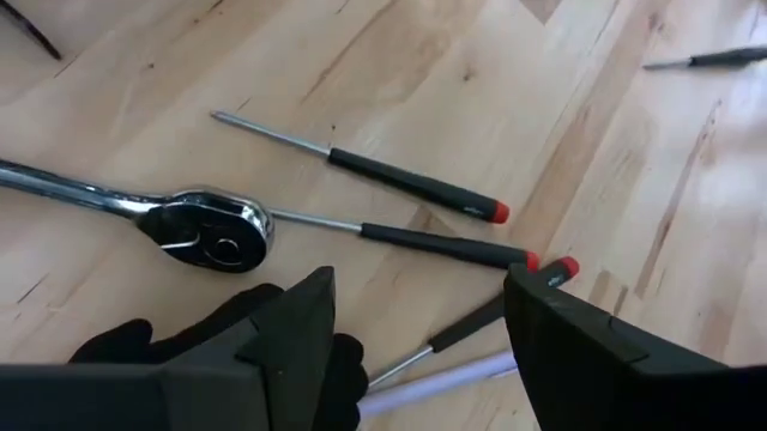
What about the ratchet wrench @ column 198, row 225, within 7 cm of the jaw tips?
no

